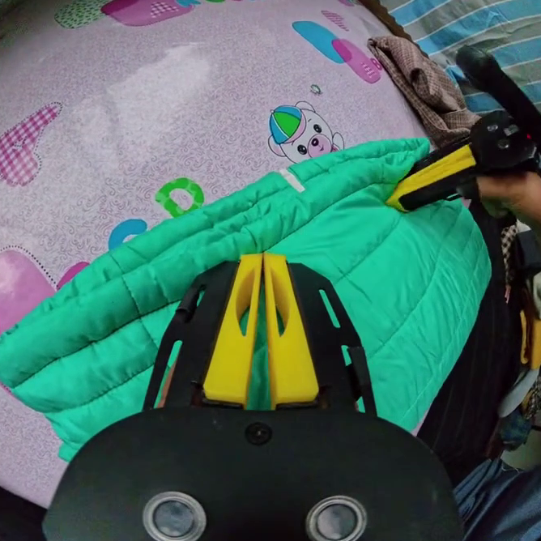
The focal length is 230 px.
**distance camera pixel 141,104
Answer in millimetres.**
146 millimetres

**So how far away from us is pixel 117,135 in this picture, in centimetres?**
13.9 centimetres

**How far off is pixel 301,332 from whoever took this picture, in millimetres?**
82 millimetres

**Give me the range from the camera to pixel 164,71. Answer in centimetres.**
15.3 centimetres

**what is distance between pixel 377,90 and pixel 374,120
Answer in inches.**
3.8 inches

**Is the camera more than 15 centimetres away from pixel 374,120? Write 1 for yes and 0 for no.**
1

